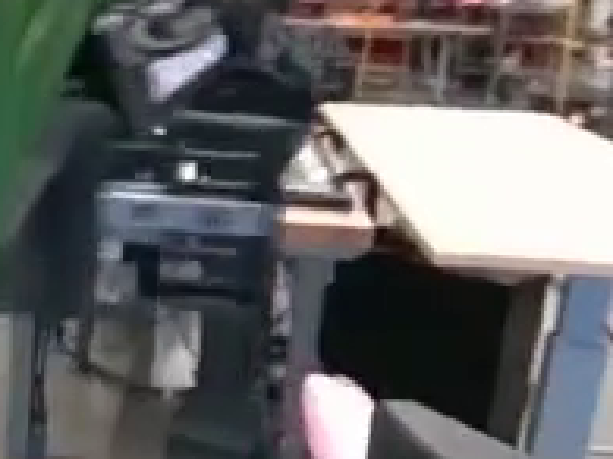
Seen from the camera, of the spot at (x=451, y=287) and the spot at (x=564, y=413) the further one is the spot at (x=451, y=287).
Ranking the spot at (x=388, y=221) and the spot at (x=457, y=312) by depth, the farther comes out as the spot at (x=457, y=312).
The direct distance between the spot at (x=451, y=287) and the spot at (x=212, y=454) works out to 1.95 m.
